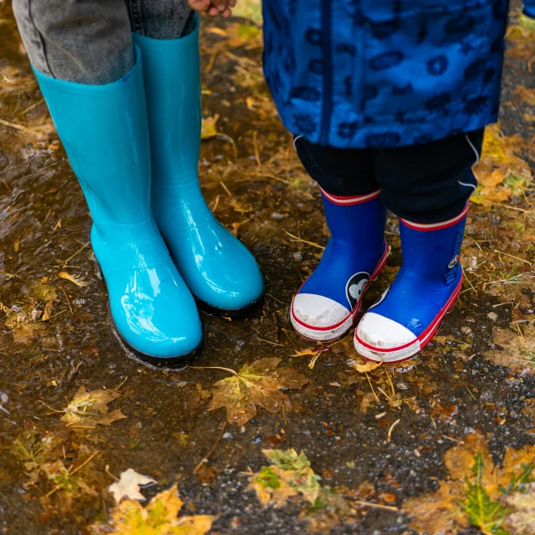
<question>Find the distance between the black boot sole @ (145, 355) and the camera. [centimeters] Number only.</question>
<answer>111.9</answer>
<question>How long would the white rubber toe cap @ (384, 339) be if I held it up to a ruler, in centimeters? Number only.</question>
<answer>7.3</answer>
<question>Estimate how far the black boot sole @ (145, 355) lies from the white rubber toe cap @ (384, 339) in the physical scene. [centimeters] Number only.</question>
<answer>26.7</answer>
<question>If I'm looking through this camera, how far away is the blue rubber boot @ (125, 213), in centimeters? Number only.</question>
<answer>109.5</answer>
